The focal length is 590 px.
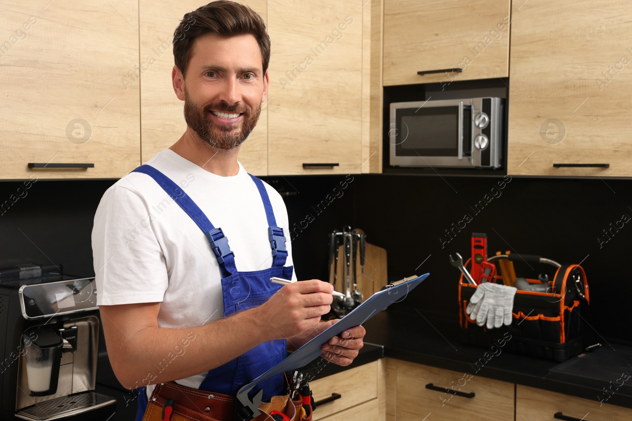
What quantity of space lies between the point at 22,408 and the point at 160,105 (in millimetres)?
853

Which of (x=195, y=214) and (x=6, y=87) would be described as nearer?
(x=195, y=214)

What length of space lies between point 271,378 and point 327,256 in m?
1.53

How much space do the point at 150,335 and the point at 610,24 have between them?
161cm

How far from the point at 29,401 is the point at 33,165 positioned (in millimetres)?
576

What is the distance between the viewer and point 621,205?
2053 millimetres

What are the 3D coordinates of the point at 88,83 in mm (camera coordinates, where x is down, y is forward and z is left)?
(-318, 1486, 571)

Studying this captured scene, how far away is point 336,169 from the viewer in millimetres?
2182

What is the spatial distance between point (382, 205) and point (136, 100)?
1.37m

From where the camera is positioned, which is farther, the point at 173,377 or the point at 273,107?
the point at 273,107

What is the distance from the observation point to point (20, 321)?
54.6 inches

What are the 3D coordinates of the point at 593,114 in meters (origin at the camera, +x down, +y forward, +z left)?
(-0.30, 1.82, -0.85)

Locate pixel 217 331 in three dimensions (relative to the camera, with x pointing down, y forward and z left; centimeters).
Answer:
(19, 94, 16)

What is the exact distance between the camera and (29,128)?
4.58 feet

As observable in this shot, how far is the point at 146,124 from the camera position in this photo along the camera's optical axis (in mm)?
1631

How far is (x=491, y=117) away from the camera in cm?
201

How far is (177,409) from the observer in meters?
1.03

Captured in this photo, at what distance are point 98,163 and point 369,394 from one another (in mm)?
1175

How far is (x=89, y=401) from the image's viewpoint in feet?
4.93

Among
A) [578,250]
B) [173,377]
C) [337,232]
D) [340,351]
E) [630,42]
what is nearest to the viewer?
[173,377]

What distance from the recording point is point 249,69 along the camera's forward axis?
1104 millimetres

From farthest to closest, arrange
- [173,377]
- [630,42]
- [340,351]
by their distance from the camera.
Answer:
1. [630,42]
2. [340,351]
3. [173,377]
